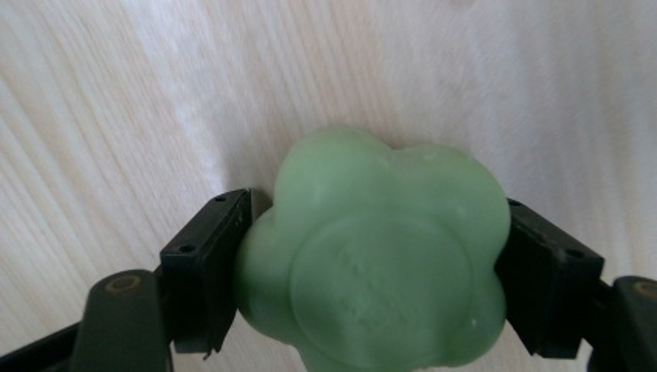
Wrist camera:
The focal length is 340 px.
Is the spot at (457,124) less than 0.2 meters away from where the picture was taken?

Yes.

Please verify whether the lens is less than 0.2 meters from the spot at (329,281).

Yes.

Can you estimate how far the spot at (329,281) is from the spot at (457,124)? (Unit: m) No need to be exact.

About 0.06 meters.

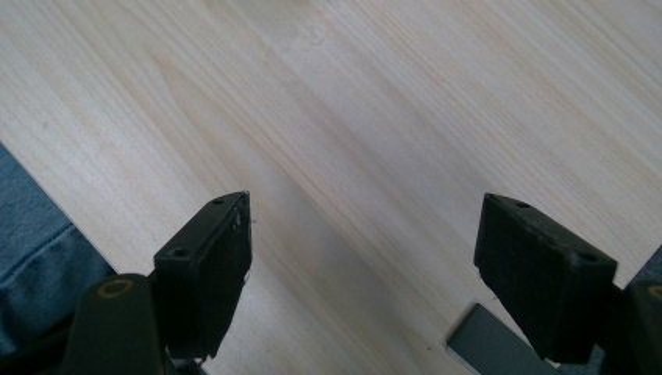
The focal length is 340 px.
Is the spot at (386,80) less than 0.07 meters away from where the picture was taken?

No.

Please verify whether the lens is less than 0.3 meters from the spot at (264,108).

Yes.

Can you estimate how far the spot at (264,108) is from the spot at (370,288)? (Unit: m) No need to be exact.

About 0.09 meters.

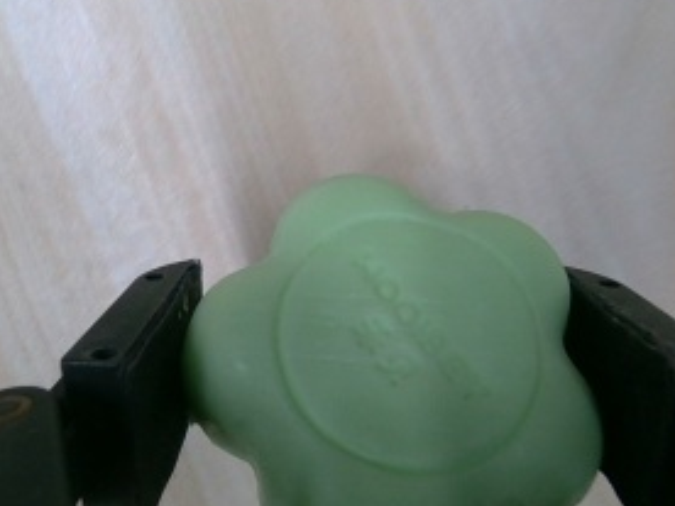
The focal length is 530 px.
Is the spot at (57,77) less than 0.07 meters away from where the picture was taken?

No.

Please verify whether the lens is less than 0.04 meters from the spot at (370,438).

No.

Can you estimate how far the spot at (57,77) is from the spot at (673,238)? (Unit: m) No need to be exact.

About 0.16 meters.

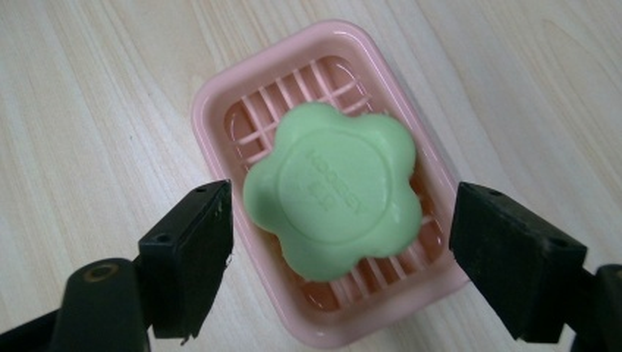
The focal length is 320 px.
Is the spot at (591,222) less than 0.2 meters away from where the picture was taken?

Yes.

Please verify whether the lens is less than 0.4 meters from the spot at (329,99).

Yes.

Can you estimate how far the spot at (329,99) is from the spot at (588,206)? (Unit: m) No need to be exact.

About 0.13 meters.

